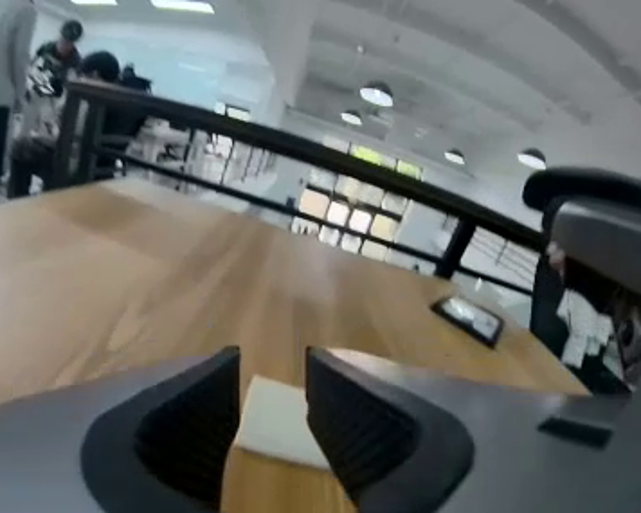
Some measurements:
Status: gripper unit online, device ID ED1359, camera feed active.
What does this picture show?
A two-fingered black gripper is held over a wooden table with a flat white object between its fingers, with a black railing and a bright room beyond.
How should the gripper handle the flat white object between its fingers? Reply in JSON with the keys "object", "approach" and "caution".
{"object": "flat white object", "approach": "line up the fingers on opposite edges and close slowly", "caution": "keep the fingertips from pressing hard into the wooden tabletop"}
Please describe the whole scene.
A gripper with two black ribbed fingers reaches over a wooden tabletop, where a flat white item lies between the fingers and a dark-framed rectangular object sits to the right. Behind the table is a black railing, with people at the left and a large white room with hanging lamps and windows beyond. The view is tilted and a little blurry.
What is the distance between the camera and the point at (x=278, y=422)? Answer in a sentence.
It's roughly 22.3 cm from the lens.
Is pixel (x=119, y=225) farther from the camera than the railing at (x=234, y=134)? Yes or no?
No
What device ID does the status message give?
ED1359
